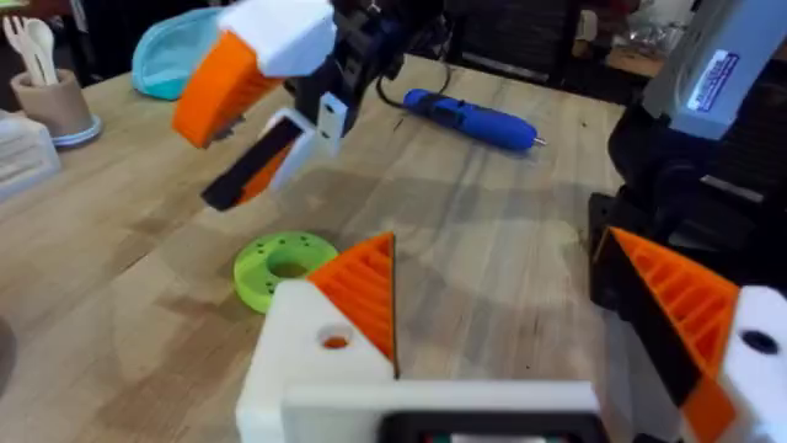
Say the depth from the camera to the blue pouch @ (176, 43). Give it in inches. Approx. 24.5 in.
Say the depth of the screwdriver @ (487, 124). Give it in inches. Approx. 24.6 in.
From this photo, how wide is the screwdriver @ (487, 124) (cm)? Approx. 4.4 cm.
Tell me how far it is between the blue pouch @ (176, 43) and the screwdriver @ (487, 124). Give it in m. Approx. 0.447 m.
